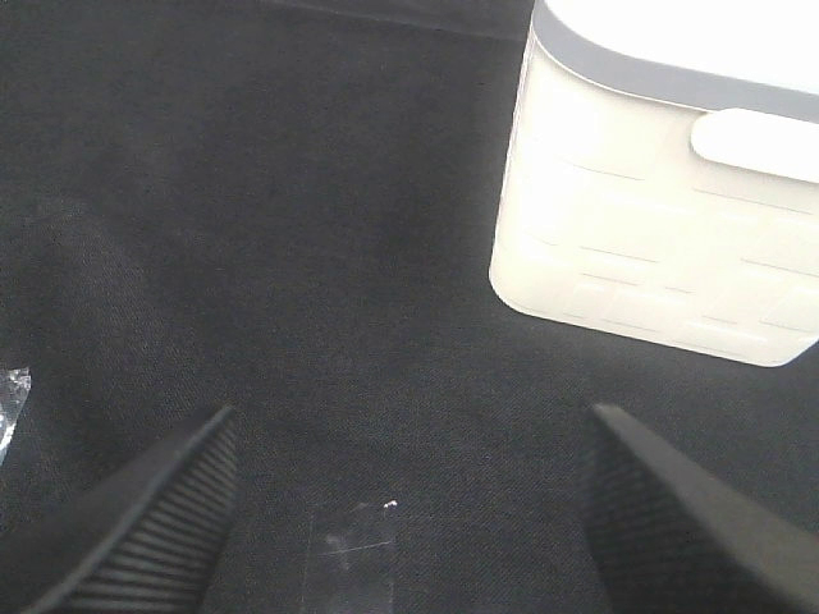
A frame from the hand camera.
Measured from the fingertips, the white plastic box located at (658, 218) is 0.27 metres away.
